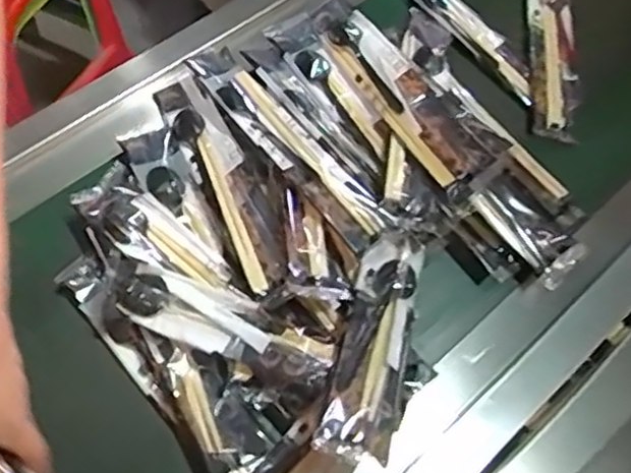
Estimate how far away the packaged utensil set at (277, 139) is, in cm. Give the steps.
Endpoints: (205, 51), (376, 237)
Physical size ≈ 21.2 cm
Apparent size = √((376 - 205)² + (237 - 51)²) = 253 px
Focal length ≈ 680 px
Distance from the camera = focal length × physical size / apparent size = 680 × 21.2 / 253 = 57.0 cm
